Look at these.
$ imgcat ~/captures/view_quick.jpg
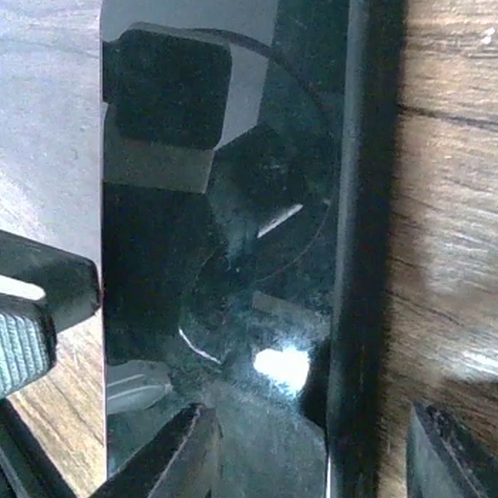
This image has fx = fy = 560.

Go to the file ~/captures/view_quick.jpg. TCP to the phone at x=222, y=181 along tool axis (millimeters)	33
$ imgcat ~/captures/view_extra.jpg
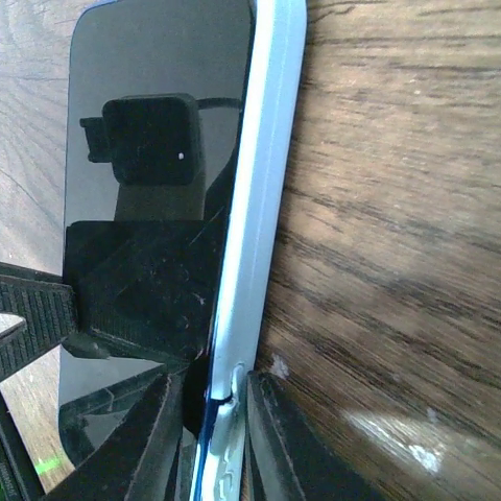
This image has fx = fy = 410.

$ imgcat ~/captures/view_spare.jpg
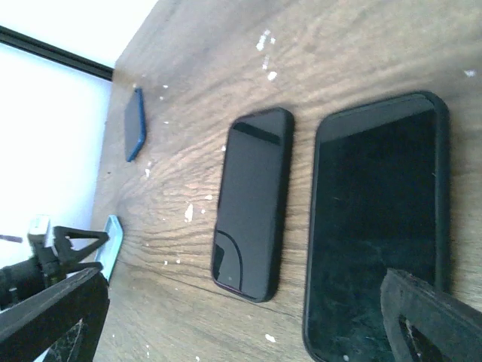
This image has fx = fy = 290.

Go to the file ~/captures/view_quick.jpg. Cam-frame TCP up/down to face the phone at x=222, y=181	up
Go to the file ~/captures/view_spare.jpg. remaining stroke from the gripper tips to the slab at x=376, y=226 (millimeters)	58
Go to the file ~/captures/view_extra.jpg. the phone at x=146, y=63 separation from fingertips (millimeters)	84
